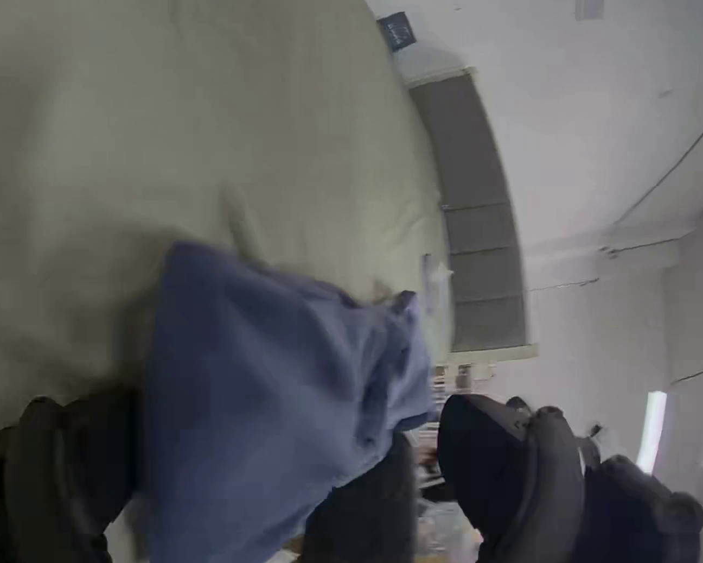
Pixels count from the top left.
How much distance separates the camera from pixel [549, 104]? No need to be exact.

Roughly 1.34 m.

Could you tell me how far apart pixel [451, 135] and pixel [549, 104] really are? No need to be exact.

Roughly 0.90 m.

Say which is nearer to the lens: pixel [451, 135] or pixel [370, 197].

Pixel [370, 197].

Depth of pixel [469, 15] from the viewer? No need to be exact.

Roughly 0.86 m.

